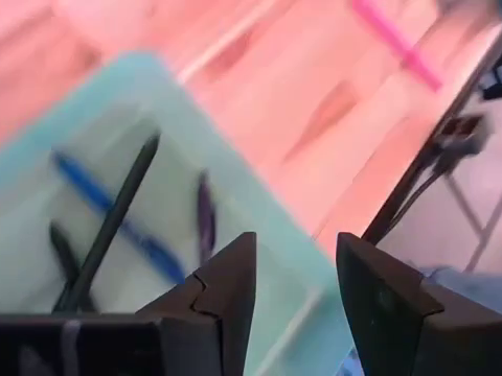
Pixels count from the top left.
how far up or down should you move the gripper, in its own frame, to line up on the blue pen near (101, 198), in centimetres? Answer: It's 2.8 centimetres down in the gripper's frame.
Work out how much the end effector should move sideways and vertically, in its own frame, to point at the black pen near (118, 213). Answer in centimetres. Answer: Shift 11.6 centimetres left and 3.9 centimetres down.
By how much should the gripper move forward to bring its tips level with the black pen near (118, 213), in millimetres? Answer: 117 millimetres more.
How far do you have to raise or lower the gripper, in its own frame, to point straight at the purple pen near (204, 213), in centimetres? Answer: It's 5.4 centimetres down.
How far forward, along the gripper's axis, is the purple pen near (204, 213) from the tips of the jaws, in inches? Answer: Roughly 6.0 inches ahead of the tips.
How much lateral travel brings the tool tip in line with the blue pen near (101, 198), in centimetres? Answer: For the blue pen near (101, 198): 12.6 centimetres left.
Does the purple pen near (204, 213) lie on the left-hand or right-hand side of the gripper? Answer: Pretty sure it's left.
